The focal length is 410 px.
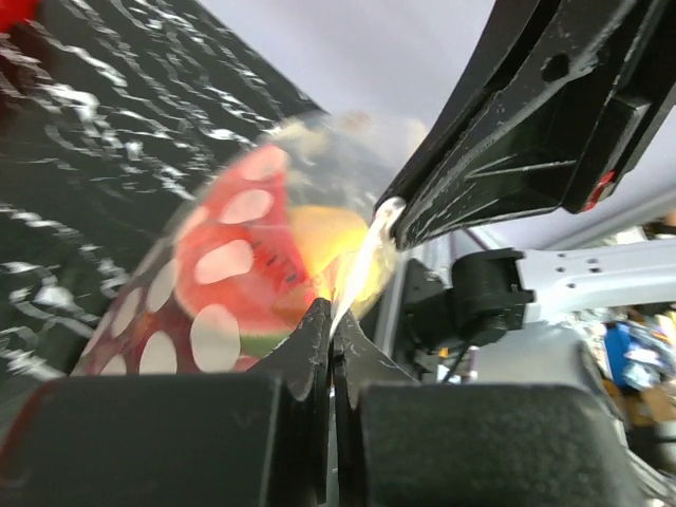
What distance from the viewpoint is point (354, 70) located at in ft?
1.995

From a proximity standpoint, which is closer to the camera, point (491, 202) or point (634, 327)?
point (491, 202)

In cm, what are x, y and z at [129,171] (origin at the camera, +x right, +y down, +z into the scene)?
(-18.8, -7.7, 36.5)

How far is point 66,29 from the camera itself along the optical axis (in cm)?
38.8

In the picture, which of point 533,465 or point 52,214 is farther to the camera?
point 52,214

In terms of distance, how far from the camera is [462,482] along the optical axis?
0.030 meters

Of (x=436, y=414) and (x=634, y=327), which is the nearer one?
(x=436, y=414)

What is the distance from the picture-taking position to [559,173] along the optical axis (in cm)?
16.9

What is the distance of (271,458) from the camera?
3.5 centimetres

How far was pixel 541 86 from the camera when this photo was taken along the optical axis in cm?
13.4

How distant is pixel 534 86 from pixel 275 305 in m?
0.124

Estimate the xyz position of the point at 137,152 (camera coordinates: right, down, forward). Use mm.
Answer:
(-187, -97, 379)

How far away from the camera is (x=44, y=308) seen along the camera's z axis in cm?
28.1

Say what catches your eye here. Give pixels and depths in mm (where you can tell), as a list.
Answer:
- red watermelon slice [238,264]: 193 mm
- lemon [322,235]

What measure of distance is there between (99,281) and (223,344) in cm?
19.3

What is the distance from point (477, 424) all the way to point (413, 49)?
2.054ft

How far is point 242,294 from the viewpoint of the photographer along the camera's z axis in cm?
18.1

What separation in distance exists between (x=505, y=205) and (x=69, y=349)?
290 mm
